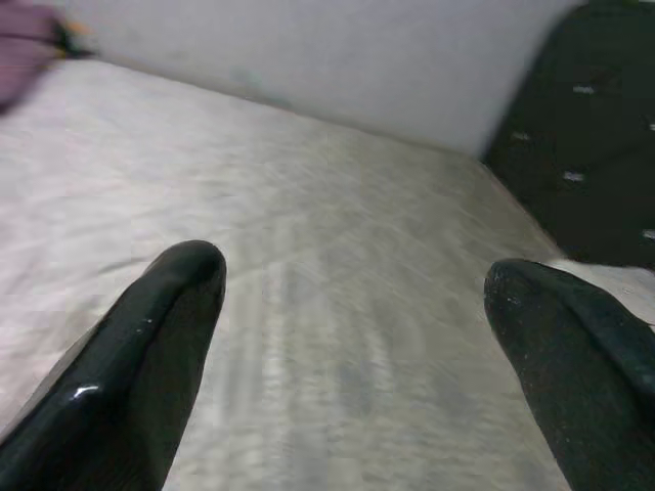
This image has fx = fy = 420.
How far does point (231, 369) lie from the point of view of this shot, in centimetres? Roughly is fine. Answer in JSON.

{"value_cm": 52}

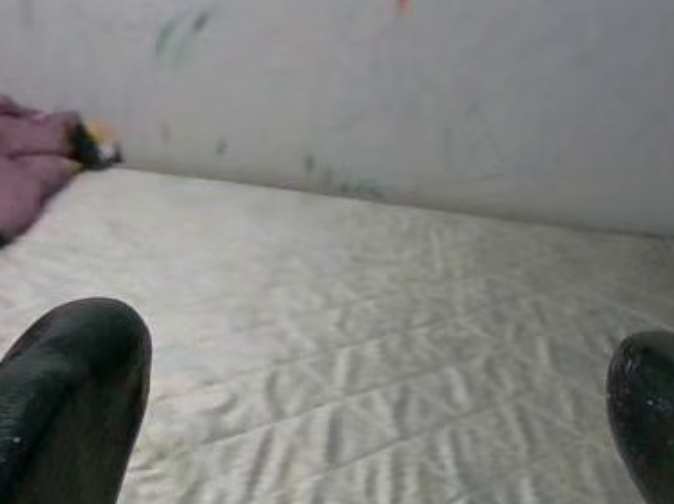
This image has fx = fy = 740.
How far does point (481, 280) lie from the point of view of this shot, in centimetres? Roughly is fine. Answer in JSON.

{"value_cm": 122}

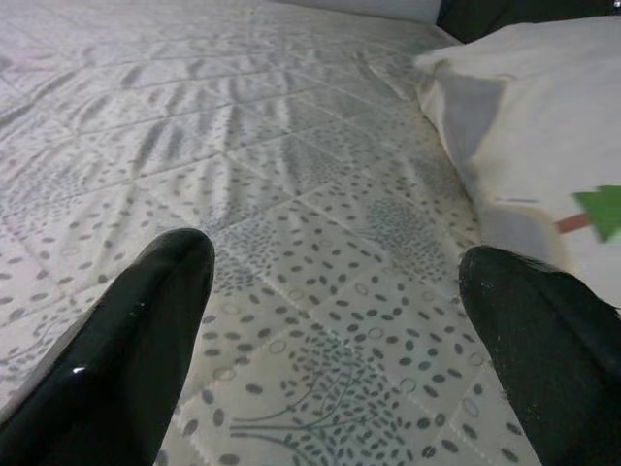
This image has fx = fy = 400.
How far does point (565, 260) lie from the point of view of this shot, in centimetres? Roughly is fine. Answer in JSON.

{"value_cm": 27}

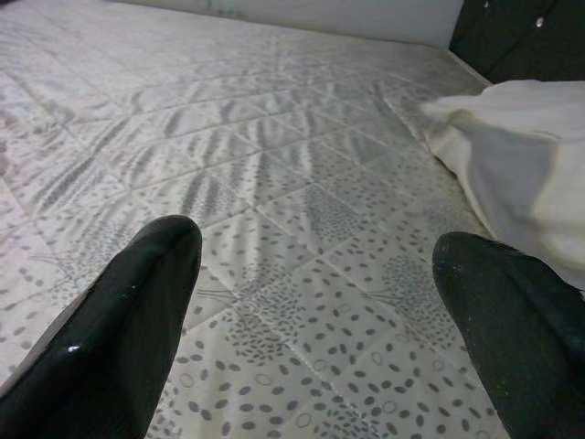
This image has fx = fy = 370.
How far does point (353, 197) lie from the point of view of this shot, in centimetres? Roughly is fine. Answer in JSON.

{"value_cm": 49}

